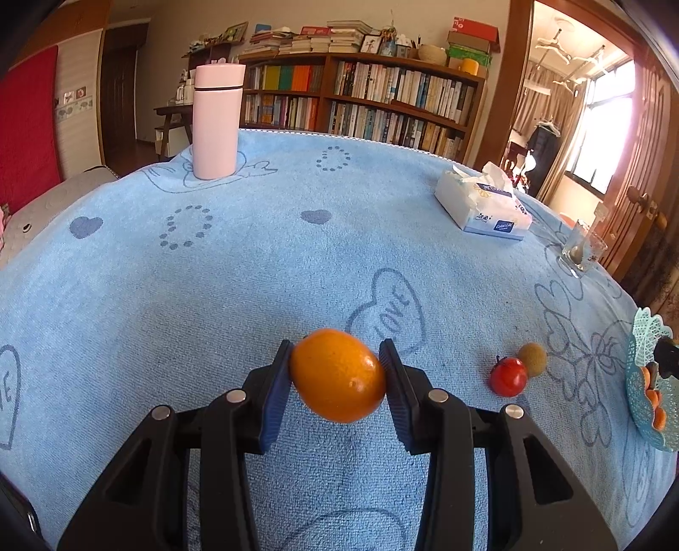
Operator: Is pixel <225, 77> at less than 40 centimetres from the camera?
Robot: yep
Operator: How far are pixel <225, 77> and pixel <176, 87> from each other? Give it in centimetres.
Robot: 296.0
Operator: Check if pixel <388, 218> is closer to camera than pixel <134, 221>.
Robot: nope
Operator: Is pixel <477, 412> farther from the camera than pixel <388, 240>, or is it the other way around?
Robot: pixel <388, 240>
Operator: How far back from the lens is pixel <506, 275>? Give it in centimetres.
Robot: 23.6
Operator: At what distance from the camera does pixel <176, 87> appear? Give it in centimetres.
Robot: 185.0
